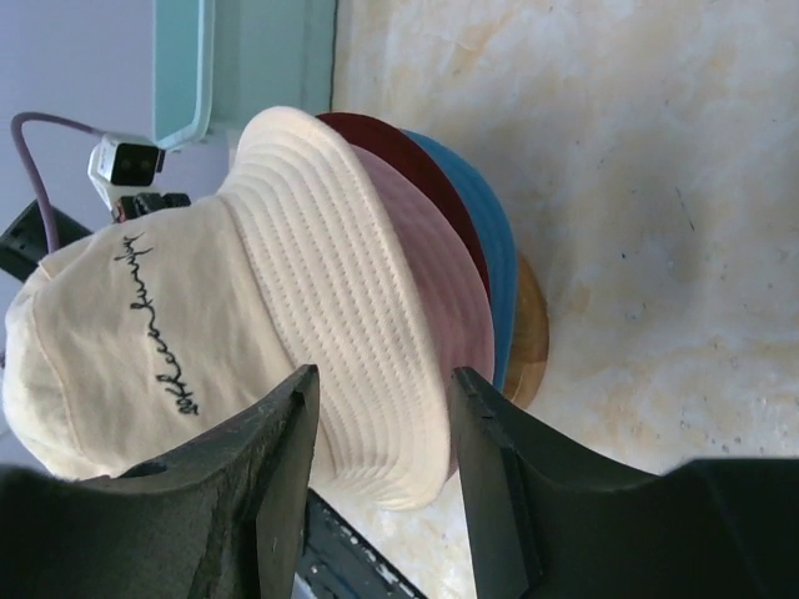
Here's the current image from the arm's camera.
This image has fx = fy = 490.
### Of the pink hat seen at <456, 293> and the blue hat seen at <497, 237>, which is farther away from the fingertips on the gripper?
The blue hat

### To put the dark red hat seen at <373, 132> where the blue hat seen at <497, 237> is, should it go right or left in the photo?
Right

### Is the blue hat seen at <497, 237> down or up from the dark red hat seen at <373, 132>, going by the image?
Down

